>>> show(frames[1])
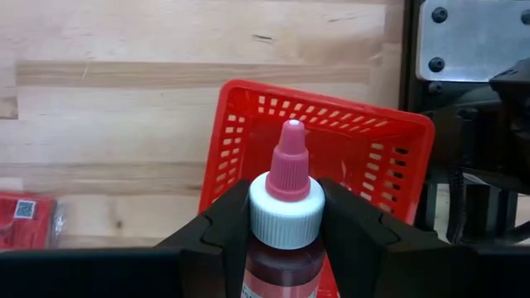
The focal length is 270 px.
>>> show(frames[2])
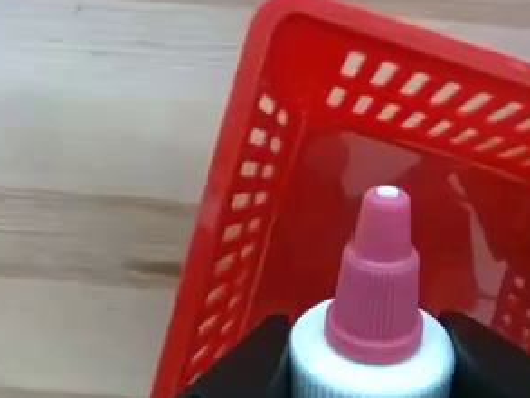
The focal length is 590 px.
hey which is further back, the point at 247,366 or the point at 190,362 the point at 190,362
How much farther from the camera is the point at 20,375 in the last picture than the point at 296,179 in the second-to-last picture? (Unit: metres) 0.087 m
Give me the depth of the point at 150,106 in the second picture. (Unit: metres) 0.172 m
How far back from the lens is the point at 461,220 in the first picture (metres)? 0.163 m
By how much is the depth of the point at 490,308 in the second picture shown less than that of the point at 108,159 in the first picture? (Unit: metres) 0.034 m
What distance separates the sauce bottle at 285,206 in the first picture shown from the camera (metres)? 0.090 m
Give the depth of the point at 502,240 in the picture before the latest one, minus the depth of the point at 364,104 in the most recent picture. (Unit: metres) 0.030 m
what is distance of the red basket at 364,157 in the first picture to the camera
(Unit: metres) 0.196 m
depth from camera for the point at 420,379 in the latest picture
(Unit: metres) 0.087 m
